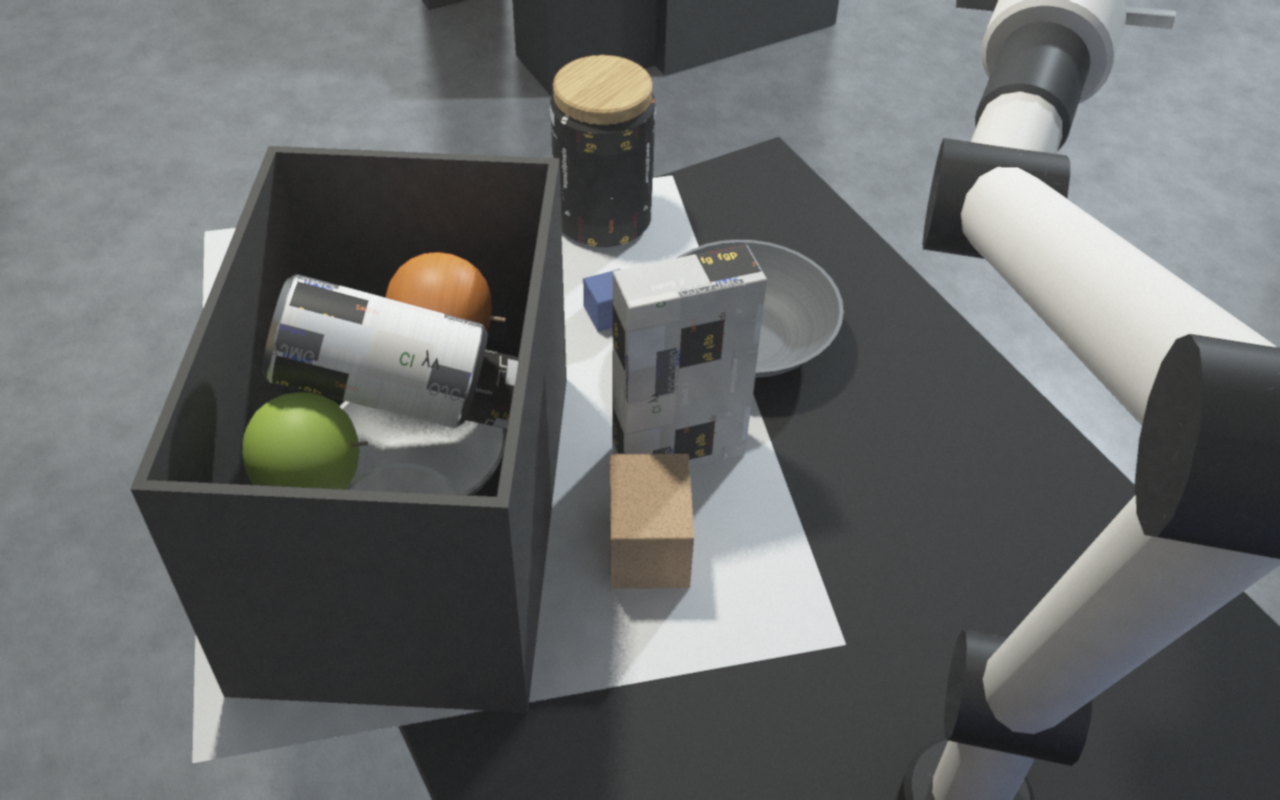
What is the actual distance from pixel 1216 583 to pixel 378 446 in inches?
26.93

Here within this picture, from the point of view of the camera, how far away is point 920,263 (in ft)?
7.172

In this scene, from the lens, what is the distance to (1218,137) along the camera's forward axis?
244.8 cm

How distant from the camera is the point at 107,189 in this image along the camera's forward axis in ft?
7.484

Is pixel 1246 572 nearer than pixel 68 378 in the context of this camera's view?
Yes

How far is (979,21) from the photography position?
271.4cm

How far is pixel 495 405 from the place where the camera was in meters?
0.903

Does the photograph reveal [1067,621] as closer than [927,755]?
Yes

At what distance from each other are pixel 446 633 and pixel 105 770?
38.97 inches

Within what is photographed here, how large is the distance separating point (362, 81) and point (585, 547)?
1.839 m

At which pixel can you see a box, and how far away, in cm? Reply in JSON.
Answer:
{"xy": [686, 354], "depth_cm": 87.4}

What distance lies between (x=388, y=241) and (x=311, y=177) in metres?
0.072

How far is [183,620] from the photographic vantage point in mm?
1681

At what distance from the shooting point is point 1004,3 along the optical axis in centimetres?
75.9

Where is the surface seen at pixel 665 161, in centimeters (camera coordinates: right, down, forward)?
(4.8, -44.4, 236.6)

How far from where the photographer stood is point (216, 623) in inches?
30.12

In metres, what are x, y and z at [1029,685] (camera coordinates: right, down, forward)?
(0.178, 0.130, 0.579)

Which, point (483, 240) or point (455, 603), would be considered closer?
point (455, 603)
